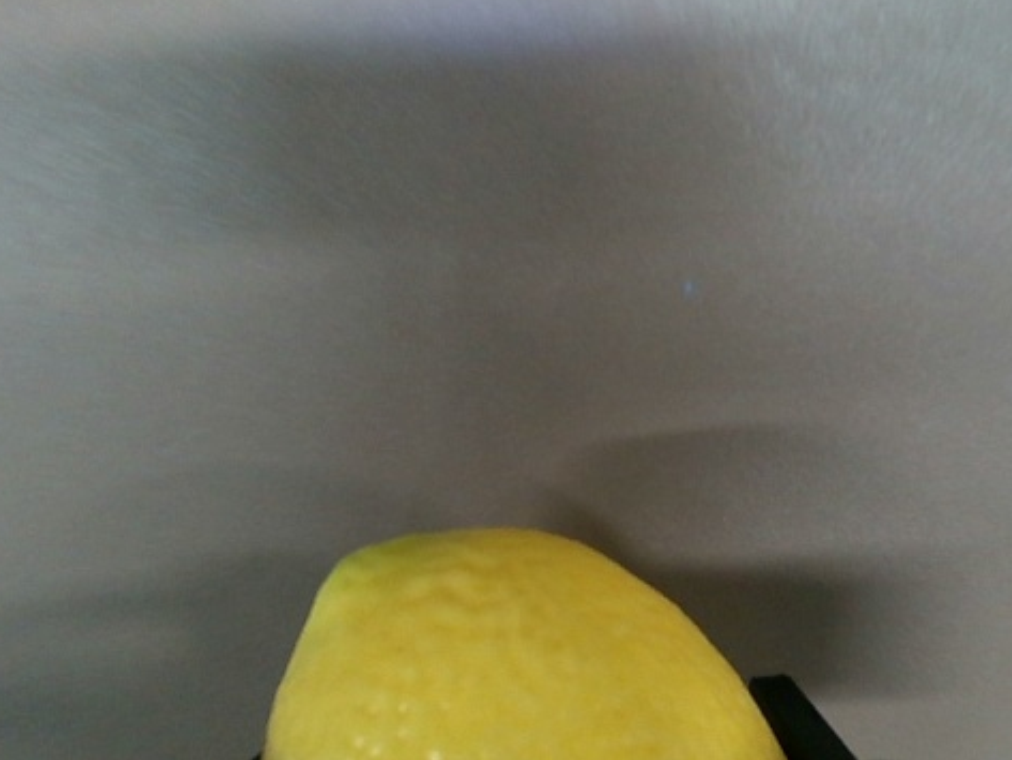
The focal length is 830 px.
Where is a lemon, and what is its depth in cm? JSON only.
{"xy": [503, 722], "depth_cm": 10.2}
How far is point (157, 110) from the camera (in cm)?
14.6
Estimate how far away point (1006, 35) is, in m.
0.137
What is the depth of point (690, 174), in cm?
14.5
